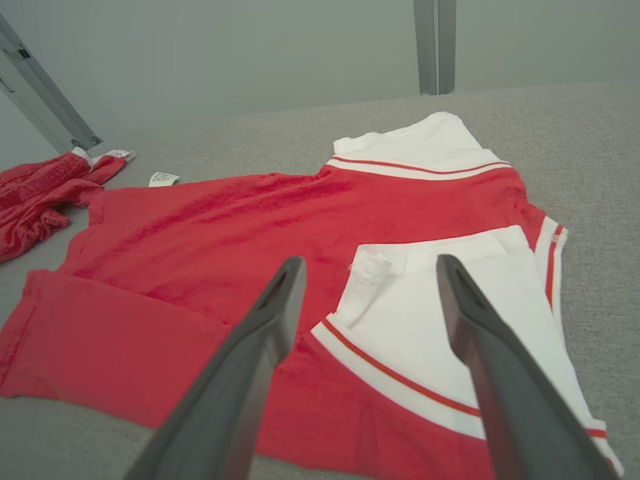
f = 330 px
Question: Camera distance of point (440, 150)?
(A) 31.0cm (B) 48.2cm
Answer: A

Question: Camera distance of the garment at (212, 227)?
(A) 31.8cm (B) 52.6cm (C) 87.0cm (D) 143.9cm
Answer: A

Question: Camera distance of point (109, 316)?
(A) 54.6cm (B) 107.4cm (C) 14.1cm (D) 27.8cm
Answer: D

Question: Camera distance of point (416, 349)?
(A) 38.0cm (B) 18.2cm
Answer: B

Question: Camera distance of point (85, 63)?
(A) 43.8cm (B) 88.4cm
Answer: B

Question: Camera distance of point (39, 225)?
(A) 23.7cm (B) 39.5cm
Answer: B

